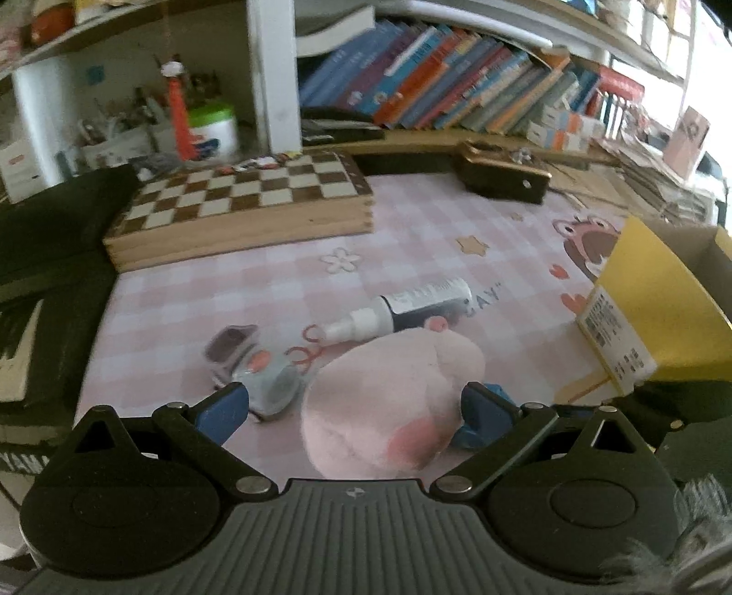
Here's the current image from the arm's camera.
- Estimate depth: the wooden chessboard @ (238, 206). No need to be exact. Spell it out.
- thirty-one centimetres
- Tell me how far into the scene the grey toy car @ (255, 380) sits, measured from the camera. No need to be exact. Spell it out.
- nineteen centimetres
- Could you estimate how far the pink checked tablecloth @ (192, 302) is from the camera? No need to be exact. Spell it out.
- twenty-eight centimetres
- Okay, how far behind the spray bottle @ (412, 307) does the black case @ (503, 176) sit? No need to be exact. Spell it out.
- sixteen centimetres
